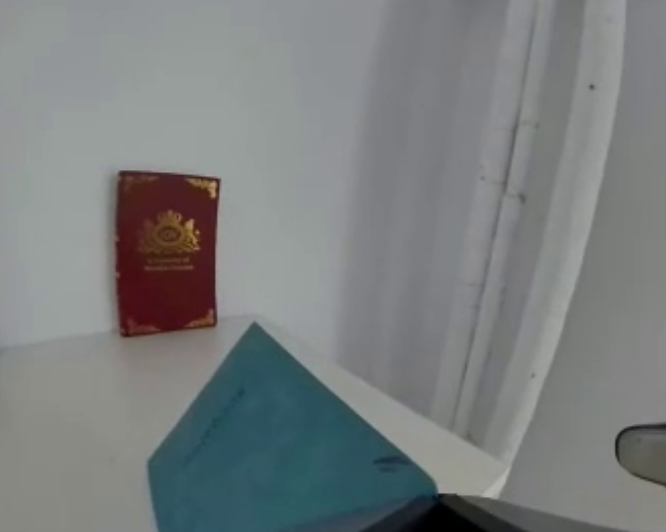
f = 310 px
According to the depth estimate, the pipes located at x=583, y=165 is forty-two centimetres from the camera.
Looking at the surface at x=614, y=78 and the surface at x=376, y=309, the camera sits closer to the surface at x=614, y=78.
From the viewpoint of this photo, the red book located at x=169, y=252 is fifty-three centimetres away.
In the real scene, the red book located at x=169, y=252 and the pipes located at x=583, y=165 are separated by seventy-one centimetres, point to point.
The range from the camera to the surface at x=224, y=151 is fifty-nine centimetres.
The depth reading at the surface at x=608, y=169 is forty-nine centimetres.
